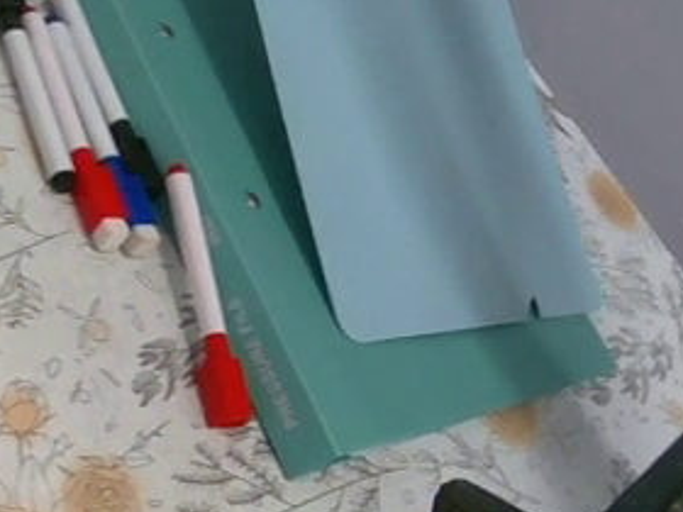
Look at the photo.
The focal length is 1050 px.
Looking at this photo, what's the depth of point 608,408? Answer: About 0.55 m.
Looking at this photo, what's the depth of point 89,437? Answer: About 0.34 m.
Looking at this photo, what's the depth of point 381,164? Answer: About 0.48 m.
